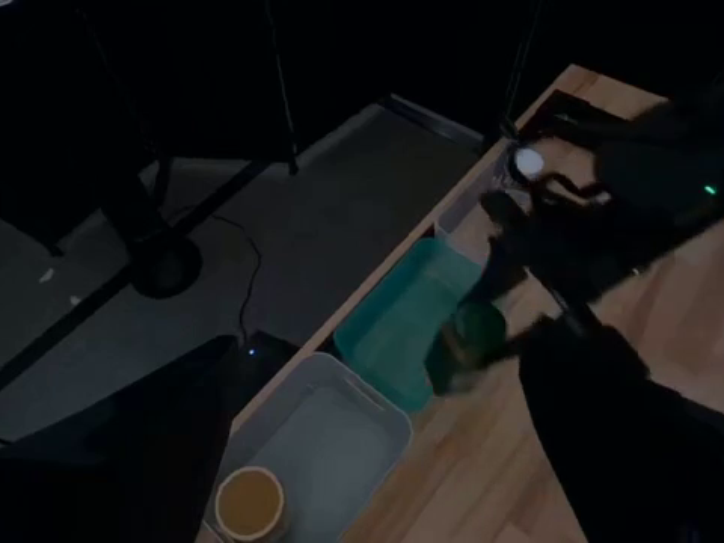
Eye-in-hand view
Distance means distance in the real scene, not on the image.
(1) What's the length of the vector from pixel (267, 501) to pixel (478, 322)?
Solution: 23.3 centimeters.
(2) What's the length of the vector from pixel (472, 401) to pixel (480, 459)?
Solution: 6.4 centimeters.
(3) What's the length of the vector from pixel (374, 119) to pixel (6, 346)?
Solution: 163.0 centimeters.
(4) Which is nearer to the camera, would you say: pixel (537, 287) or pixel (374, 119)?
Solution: Pixel (537, 287).
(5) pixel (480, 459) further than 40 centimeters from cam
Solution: Yes.
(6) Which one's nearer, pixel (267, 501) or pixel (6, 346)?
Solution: Pixel (267, 501).
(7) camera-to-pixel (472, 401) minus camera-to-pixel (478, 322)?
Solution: 16.2 centimeters.
